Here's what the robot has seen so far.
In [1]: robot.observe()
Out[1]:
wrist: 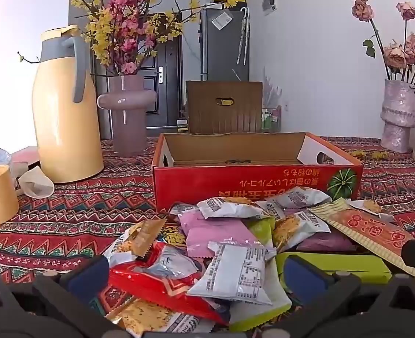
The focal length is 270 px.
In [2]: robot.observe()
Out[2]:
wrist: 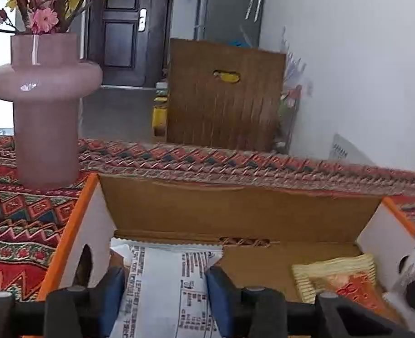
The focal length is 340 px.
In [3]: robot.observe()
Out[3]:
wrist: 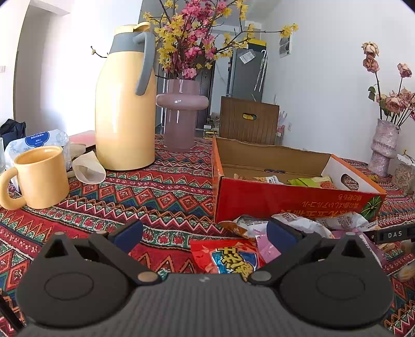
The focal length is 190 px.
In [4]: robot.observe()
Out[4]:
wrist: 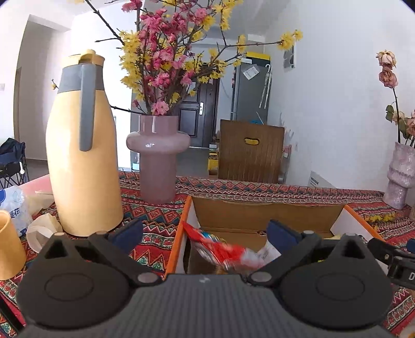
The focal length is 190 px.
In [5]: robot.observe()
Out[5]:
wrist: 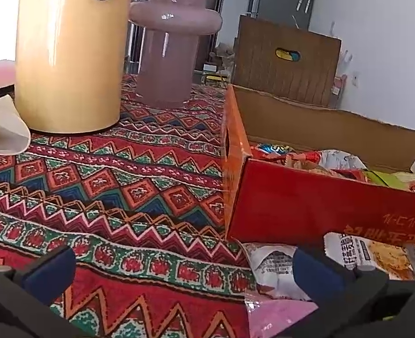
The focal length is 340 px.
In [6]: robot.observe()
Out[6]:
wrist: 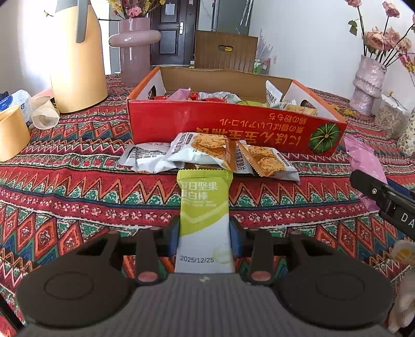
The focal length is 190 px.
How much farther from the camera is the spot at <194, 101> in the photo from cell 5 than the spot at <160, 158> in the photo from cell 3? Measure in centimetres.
9.4
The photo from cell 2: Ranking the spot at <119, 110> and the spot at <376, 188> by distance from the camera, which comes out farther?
spot at <119, 110>
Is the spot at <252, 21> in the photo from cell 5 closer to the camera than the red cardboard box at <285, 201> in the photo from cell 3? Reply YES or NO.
NO
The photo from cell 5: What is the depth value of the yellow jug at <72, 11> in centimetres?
30.4
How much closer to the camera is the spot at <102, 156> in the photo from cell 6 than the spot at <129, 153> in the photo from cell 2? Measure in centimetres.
32.0
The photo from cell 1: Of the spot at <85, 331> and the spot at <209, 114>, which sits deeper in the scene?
spot at <209, 114>
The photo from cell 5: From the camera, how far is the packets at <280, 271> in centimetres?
20.0
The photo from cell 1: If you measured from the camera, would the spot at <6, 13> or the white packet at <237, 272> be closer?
white packet at <237, 272>
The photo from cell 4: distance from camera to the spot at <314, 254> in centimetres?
7.9
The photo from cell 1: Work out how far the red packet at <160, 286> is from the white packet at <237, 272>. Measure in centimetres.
5.9
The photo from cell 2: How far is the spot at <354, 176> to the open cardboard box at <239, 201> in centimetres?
36.3
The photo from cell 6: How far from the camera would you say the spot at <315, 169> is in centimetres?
25.3
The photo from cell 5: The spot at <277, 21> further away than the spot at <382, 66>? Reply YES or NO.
YES
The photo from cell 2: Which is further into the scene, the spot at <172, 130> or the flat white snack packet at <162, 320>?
spot at <172, 130>
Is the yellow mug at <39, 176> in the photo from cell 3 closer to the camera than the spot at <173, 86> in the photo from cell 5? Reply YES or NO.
YES
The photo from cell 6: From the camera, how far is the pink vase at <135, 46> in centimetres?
40.8
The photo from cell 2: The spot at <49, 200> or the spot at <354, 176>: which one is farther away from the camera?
spot at <354, 176>
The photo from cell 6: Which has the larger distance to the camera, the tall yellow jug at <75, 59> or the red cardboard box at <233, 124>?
tall yellow jug
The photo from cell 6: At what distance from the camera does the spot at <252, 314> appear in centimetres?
4.2
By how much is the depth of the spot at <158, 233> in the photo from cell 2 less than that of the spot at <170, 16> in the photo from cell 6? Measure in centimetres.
296.9
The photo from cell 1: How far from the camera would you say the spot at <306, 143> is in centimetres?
58.4
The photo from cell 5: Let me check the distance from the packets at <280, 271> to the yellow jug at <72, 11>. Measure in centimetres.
30.8
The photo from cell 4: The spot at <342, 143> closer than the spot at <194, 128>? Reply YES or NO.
YES
